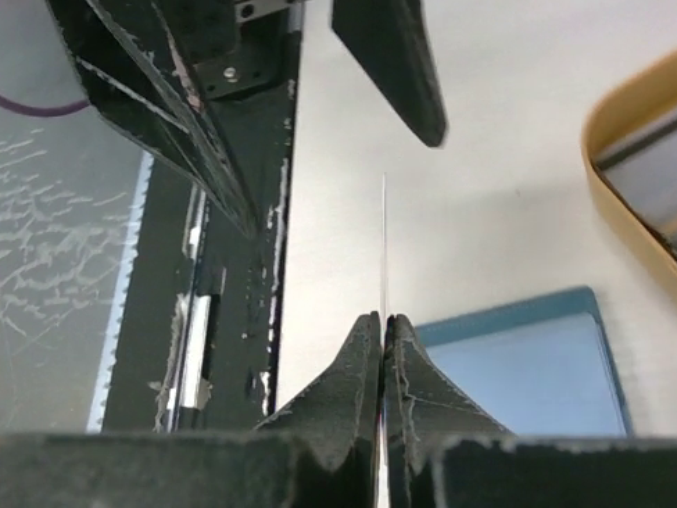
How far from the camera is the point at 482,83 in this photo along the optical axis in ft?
1.189

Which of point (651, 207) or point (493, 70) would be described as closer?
point (651, 207)

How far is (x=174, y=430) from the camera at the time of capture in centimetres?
35.1

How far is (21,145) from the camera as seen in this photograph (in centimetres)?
55.2

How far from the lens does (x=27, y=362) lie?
1.403 feet

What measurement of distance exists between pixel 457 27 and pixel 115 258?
0.927ft

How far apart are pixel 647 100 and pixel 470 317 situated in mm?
134

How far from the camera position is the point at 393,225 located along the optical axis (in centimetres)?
34.7

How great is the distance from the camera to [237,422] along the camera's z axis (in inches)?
13.27

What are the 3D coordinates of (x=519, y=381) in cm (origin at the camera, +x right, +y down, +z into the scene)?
(8.4, 5.9, 27.1)

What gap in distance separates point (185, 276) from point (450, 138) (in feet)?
0.621

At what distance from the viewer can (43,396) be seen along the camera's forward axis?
1.336 feet

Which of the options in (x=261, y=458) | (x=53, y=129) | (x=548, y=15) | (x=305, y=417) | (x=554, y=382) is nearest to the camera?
(x=261, y=458)

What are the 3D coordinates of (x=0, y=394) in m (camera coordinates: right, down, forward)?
(-0.228, 0.096, 0.425)

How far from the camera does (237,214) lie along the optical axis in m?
0.191

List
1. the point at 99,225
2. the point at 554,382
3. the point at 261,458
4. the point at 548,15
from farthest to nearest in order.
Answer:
the point at 99,225, the point at 548,15, the point at 554,382, the point at 261,458

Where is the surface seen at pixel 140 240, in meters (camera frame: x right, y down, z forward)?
(-0.136, -0.009, 0.429)

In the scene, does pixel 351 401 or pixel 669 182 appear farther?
pixel 669 182

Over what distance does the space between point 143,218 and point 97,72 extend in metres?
0.248

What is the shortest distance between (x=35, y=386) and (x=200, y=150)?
11.86 inches

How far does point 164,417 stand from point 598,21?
34.5 centimetres

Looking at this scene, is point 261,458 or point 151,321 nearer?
point 261,458

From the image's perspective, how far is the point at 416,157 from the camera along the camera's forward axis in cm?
36.1
